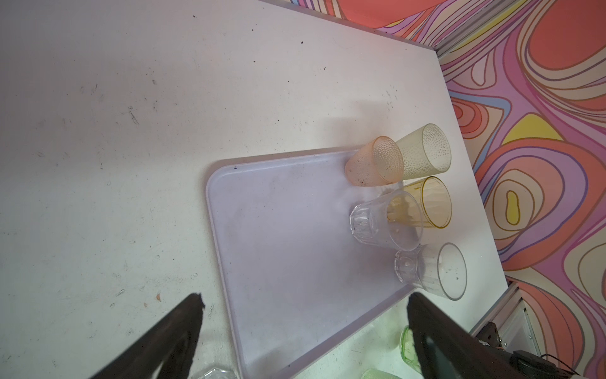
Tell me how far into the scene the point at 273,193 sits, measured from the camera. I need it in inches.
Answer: approx. 12.5 inches
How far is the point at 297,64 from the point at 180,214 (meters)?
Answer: approx. 0.308 meters
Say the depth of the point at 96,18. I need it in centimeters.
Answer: approx. 25.5 centimeters
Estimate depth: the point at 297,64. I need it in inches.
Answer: approx. 15.4 inches
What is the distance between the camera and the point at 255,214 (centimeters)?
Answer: approx. 29.8 centimeters
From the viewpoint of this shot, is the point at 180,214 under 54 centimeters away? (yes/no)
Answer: yes
